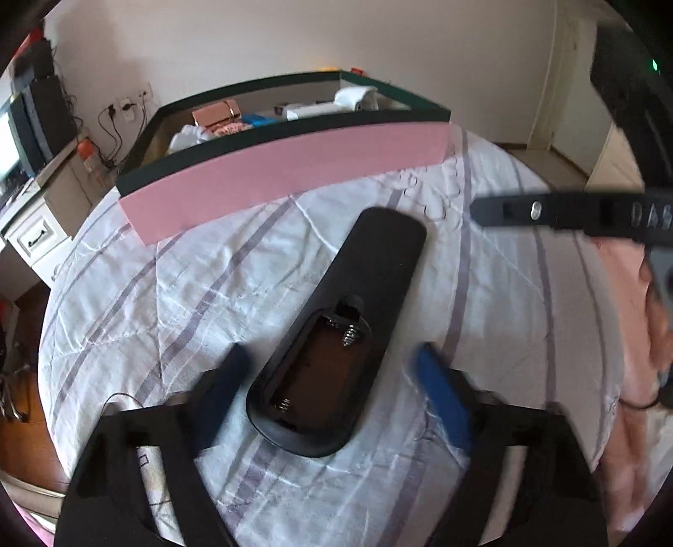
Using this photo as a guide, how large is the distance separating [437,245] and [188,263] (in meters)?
0.157

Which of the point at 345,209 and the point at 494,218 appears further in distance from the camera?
the point at 345,209

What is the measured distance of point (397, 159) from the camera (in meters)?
0.202

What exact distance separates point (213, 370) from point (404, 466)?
0.276 feet

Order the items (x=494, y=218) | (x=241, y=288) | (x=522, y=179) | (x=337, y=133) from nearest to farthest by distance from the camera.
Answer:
(x=494, y=218) < (x=241, y=288) < (x=337, y=133) < (x=522, y=179)

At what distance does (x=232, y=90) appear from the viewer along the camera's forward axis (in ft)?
0.892

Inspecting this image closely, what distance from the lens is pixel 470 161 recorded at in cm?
23.0

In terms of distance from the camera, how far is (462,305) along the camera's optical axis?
0.127 m

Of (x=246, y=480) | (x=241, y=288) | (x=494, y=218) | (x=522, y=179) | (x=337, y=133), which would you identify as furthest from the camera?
(x=522, y=179)

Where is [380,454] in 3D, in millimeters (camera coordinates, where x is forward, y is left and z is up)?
(84, -20, -71)

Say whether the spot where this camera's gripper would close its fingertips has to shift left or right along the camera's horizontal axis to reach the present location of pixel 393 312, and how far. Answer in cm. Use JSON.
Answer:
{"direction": "right", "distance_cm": 2.9}

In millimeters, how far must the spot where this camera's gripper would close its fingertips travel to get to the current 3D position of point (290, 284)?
37

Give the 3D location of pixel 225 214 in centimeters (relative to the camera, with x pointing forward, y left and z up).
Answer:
(17.3, 7.6, 4.5)

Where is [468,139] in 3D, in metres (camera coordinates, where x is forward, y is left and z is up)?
(0.269, -0.180, 0.179)

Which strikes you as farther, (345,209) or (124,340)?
(345,209)

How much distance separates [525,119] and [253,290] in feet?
10.518

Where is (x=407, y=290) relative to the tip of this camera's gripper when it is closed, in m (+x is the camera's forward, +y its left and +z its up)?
(0.003, -0.041, 0.027)

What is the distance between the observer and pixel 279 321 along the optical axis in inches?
4.81

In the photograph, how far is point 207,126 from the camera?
222 millimetres

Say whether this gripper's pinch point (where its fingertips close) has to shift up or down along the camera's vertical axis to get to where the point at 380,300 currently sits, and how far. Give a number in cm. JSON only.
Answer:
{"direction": "up", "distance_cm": 2.4}

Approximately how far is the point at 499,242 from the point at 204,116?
0.301 m

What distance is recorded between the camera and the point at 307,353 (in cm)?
10.4

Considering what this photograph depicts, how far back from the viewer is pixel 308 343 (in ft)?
0.348

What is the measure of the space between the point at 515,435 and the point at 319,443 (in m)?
0.068

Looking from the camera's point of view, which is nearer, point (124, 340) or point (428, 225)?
point (124, 340)

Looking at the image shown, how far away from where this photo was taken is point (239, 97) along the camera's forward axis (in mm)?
284
